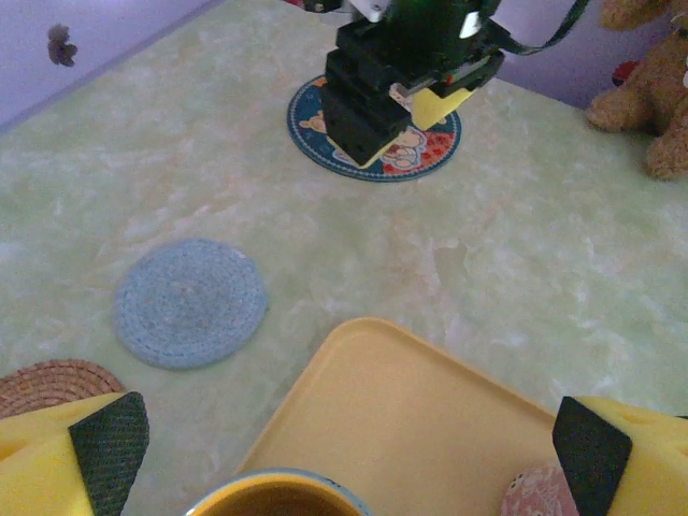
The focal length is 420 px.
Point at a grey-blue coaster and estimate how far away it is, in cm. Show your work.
Pixel: (191, 300)
Endpoints: (116, 332), (259, 275)
Size in the image = √((259 - 116)² + (332 - 275)²) = 154 px
Real size ≈ 10.7 cm
Depth = focal length × real size / size in the image = 420 × 10.7 / 154 = 29.2 cm
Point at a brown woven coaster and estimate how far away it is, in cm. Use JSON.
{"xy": [46, 384], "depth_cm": 26.7}
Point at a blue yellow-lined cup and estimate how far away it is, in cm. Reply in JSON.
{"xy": [277, 491], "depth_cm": 15.6}
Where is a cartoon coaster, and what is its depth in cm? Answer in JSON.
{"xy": [419, 153], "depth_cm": 41.8}
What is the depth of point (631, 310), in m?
0.335
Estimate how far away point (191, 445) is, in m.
0.258
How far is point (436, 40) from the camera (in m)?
0.236
